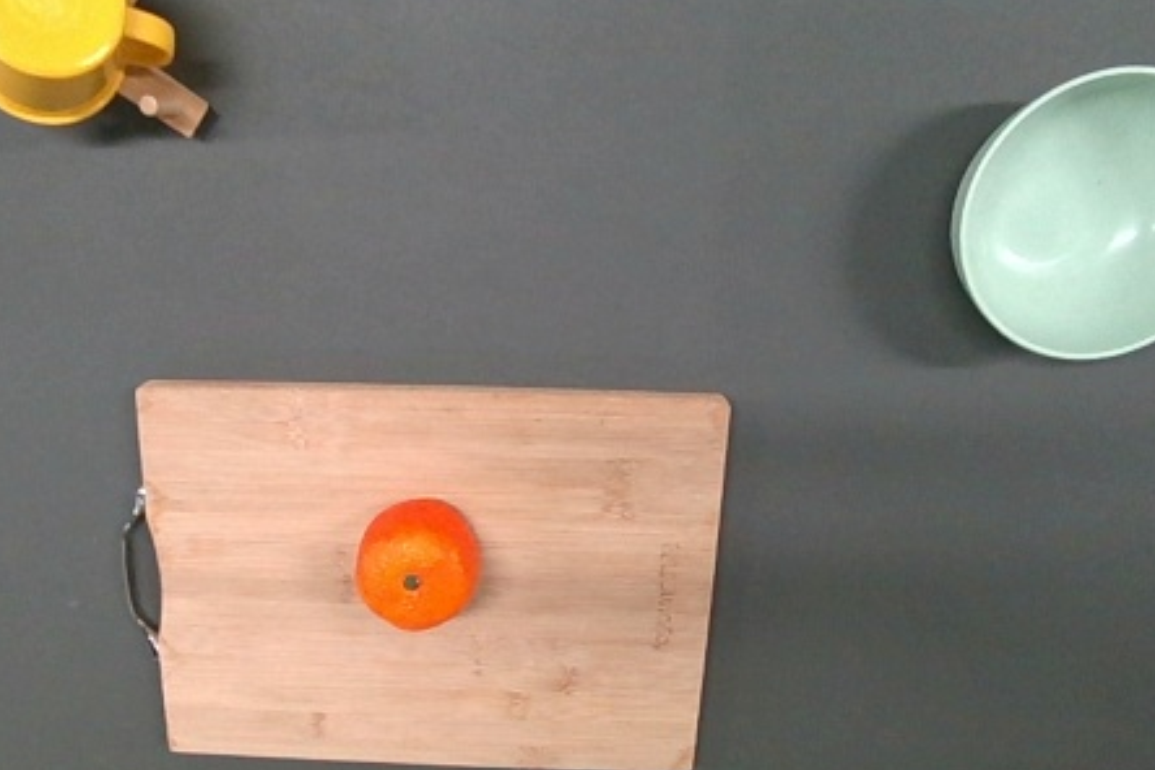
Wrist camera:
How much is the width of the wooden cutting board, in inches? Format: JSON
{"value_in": 12.9}
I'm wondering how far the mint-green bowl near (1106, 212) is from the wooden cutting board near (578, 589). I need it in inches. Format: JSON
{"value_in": 13.4}
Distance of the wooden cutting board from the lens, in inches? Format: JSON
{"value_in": 23.2}
